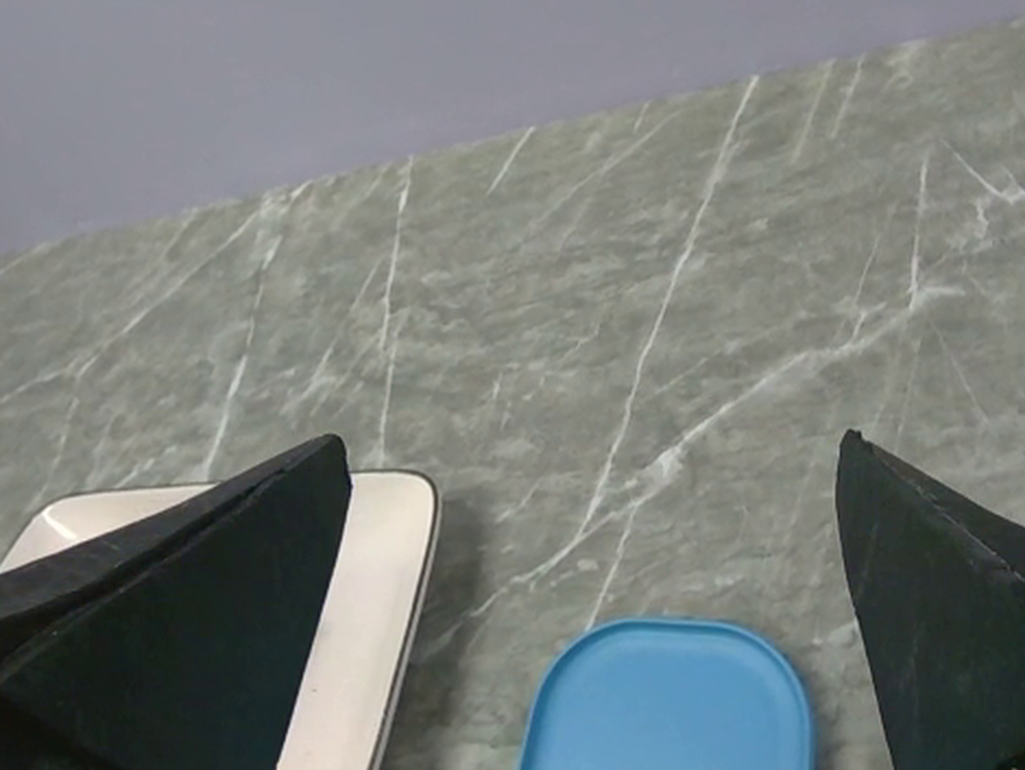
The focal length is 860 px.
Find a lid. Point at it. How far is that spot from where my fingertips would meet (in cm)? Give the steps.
Where the fingertips would meet: pixel (586, 460), depth ≈ 14.9 cm
Lid: pixel (655, 753), depth ≈ 29.3 cm
Forward = object depth − fingertip depth = 29.3 − 14.9 = 14.4 cm
Right of the fingertips ≈ 1.8 cm
Down from the fingertips ≈ 11.9 cm
Straight-line distance = √(forward² + right² + down²) = √(14.4² + 1.8² + 11.9²) = 18.8 cm
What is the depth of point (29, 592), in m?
0.081
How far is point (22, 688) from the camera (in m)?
0.069
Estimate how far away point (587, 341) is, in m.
0.432
